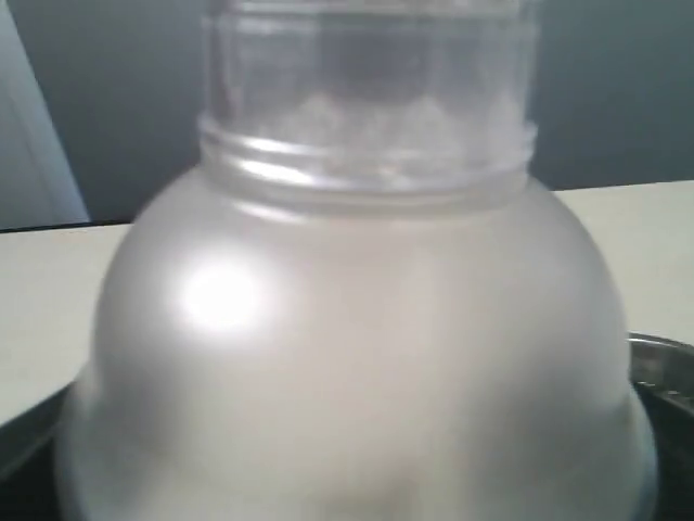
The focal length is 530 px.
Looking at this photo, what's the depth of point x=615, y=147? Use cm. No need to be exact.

93

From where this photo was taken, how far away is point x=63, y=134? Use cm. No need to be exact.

87

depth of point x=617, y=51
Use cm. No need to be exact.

83

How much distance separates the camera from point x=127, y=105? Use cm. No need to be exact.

85

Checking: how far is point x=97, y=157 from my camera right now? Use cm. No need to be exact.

89

